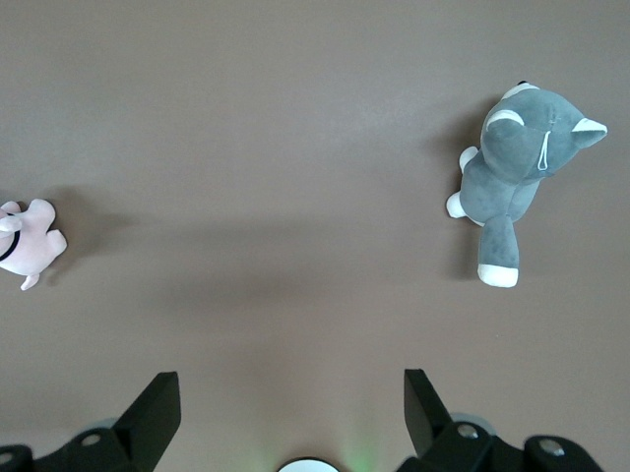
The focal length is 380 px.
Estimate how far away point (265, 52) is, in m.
0.573
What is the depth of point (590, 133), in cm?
43.7
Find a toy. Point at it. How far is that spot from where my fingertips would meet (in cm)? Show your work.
Where the fingertips would meet: pixel (292, 376), depth ≈ 16.4 cm
Toy: pixel (30, 246), depth ≈ 58.0 cm
Forward = object depth − fingertip depth = 58.0 − 16.4 = 41.6 cm
Right of the fingertips ≈ -43.1 cm
Down from the fingertips ≈ -4.6 cm
Straight-line distance = √(forward² + right² + down²) = √(41.6² + (-43.1)² + (-4.6)²) = 60.1 cm
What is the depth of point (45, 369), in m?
0.692
